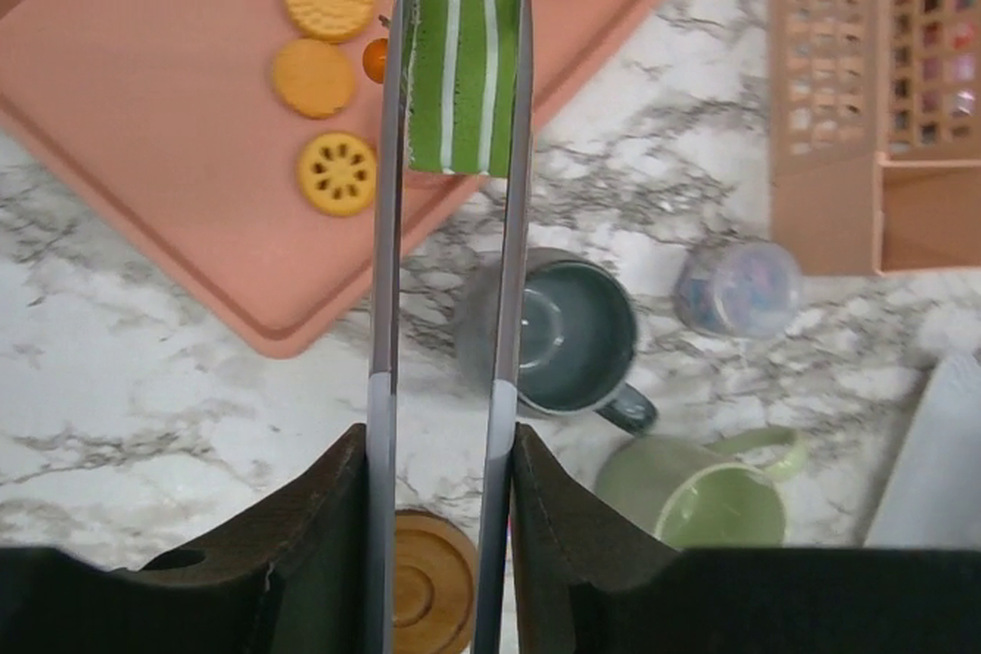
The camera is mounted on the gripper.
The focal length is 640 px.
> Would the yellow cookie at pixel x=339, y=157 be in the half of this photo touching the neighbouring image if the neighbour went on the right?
No
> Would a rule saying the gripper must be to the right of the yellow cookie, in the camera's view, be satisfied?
Yes
